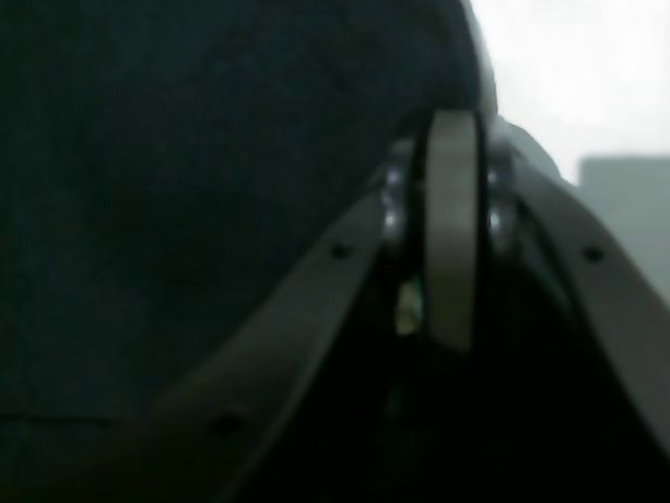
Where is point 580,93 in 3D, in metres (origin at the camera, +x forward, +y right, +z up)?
(0.104, 0.046, 0.029)

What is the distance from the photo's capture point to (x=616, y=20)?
9.9 cm

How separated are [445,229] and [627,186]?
0.132 feet

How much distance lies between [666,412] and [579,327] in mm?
17

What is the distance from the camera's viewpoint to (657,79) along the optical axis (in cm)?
9.7

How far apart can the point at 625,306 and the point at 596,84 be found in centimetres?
5.2

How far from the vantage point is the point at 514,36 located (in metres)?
0.107

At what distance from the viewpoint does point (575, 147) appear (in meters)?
0.106

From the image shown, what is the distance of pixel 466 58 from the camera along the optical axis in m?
0.109

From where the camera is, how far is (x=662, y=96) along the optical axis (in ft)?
0.320

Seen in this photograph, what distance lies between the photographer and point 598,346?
0.211ft

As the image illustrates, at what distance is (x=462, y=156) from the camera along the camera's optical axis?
0.096 meters

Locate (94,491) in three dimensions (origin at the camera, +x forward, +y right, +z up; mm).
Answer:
(55, -19, -19)

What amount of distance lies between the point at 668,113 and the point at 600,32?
1.9 cm

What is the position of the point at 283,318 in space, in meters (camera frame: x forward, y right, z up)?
(0.078, -0.006, -0.008)

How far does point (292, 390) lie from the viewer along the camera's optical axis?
0.214ft
